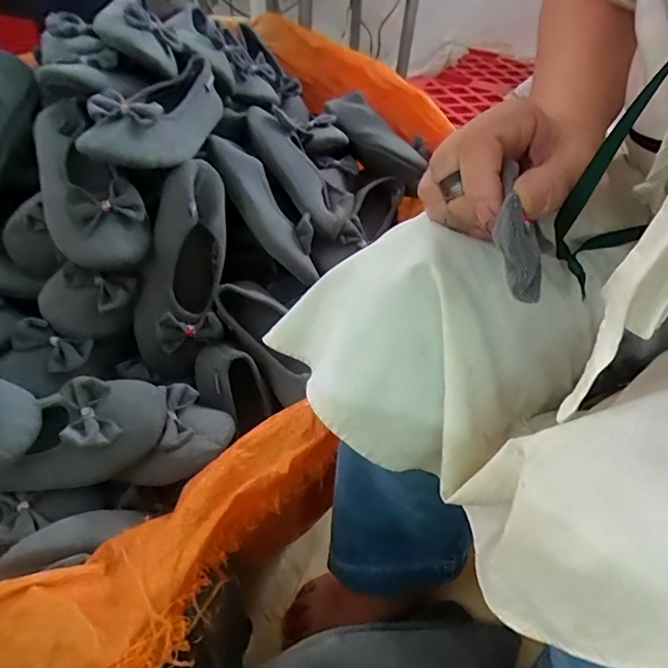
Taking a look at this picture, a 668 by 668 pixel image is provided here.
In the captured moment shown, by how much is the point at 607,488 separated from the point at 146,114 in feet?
1.79

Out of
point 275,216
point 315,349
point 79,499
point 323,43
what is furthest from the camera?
point 323,43

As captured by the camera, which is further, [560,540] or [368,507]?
[368,507]

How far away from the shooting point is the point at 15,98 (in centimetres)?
65.0

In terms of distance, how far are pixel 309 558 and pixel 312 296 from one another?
0.41m

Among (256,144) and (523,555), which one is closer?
(523,555)

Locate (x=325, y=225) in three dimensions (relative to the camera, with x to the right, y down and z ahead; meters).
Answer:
(-0.011, -0.140, 0.639)

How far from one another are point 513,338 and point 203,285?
0.45 m

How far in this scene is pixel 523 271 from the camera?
0.681 feet

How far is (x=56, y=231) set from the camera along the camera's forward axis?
0.51 meters

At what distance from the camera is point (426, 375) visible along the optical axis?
27.7 centimetres

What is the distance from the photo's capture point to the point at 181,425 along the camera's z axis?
519mm

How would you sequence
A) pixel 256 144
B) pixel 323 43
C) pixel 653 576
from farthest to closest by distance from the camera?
pixel 323 43 > pixel 256 144 > pixel 653 576

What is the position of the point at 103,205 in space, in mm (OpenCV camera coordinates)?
(-245, -137, 526)

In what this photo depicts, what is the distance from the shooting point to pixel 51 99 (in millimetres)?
609

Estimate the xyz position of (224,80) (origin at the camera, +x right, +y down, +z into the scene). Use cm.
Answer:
(-15.7, -36.4, 71.0)

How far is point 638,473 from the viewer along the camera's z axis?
20.0 cm

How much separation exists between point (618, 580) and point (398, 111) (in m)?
0.76

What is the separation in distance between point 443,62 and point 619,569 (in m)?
1.83

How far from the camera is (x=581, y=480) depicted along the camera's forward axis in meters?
0.21

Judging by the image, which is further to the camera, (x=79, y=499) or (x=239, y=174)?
(x=239, y=174)

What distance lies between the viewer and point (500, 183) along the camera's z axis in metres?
0.24

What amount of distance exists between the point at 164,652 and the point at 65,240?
0.40 m
